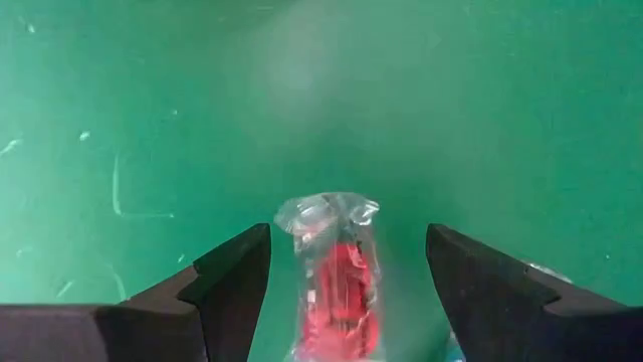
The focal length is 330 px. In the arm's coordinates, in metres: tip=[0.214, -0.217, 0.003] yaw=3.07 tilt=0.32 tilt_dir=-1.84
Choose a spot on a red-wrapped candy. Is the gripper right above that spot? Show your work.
Red-wrapped candy: at (340, 287)
Where the gripper would land: (349, 235)
Error right in the picture: about -0.004 m
Error up in the picture: about -0.018 m
Picture right, in the arm's axes = (cos(yaw), sin(yaw)) = (cos(3.07), sin(3.07)) = (-0.997, 0.072)
Picture up, in the arm's axes = (-sin(yaw), cos(yaw)) = (-0.072, -0.997)
Move = error right * picture right + error up * picture up = -0.004 * (-0.997, 0.072) + (-0.018) * (-0.072, -0.997) = (0.005, 0.018) m
Target = tip + move = (0.214, -0.217) + (0.005, 0.018) = (0.219, -0.199) m
Length of the move = sqrt(0.005^2 + 0.018^2) = 0.019 m
Lined up (within 0.02 m)? 0.019 < 0.02, so yes
